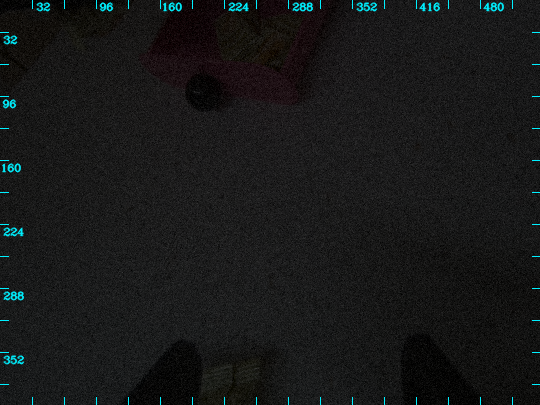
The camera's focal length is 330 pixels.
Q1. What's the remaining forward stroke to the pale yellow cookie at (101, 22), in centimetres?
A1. Looks like 16.7 centimetres.

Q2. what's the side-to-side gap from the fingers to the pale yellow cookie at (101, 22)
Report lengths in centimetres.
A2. 12.6 centimetres left, roughly.

